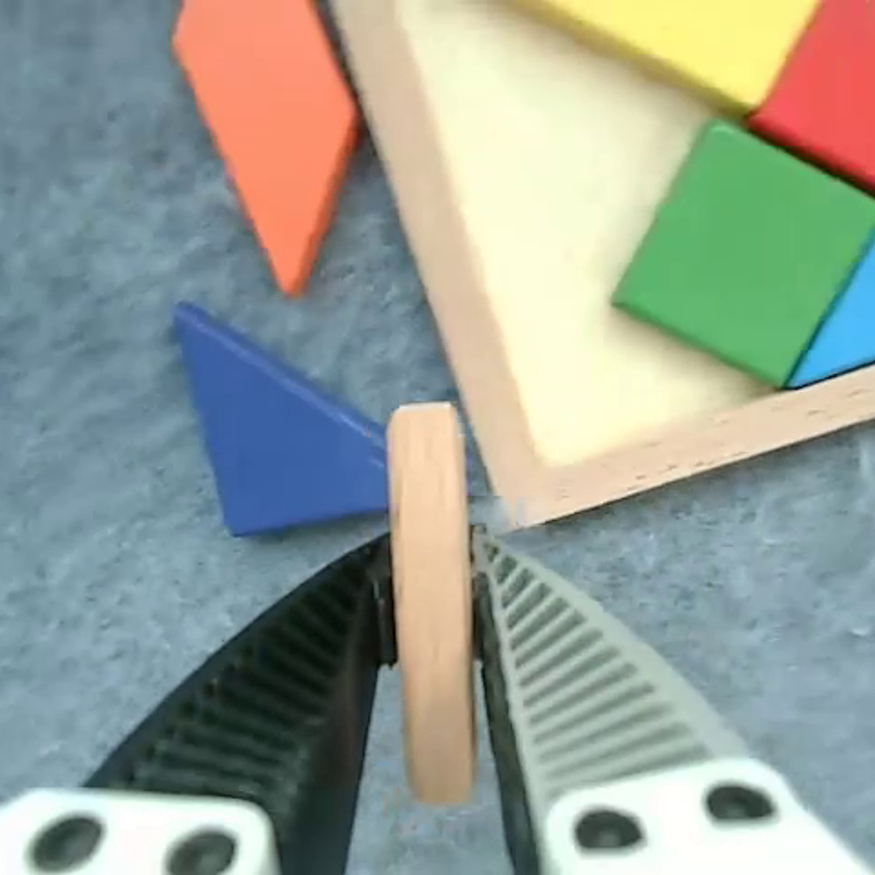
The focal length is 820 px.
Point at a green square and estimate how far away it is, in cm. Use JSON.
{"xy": [751, 247], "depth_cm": 14.6}
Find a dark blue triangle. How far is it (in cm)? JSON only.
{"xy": [298, 456], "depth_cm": 16.2}
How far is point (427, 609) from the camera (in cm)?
11.0
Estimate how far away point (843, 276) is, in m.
0.146
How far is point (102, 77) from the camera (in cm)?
15.9
